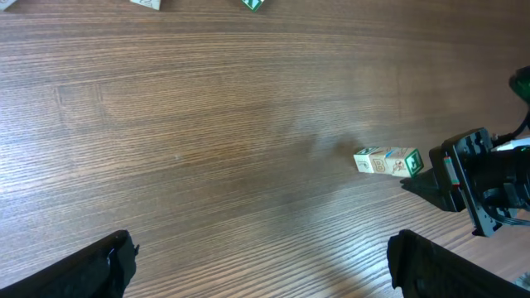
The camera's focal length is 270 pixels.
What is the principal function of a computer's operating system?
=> An operating system manages the computer's hardware and provides services to the programs that run on it.
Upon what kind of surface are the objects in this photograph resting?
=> The objects are resting on a brown surface with a visible wood grain.
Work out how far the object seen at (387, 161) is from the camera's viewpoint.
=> 36.3 centimeters.
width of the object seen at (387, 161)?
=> 3.7 centimeters.
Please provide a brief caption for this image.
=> Robot grippers and small blocks, viewed from above
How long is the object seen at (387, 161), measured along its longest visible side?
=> 9.5 centimeters.
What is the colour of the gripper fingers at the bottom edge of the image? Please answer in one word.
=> Black
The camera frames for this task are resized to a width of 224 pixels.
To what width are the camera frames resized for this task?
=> The camera frames are resized to a width of 224 pixels.
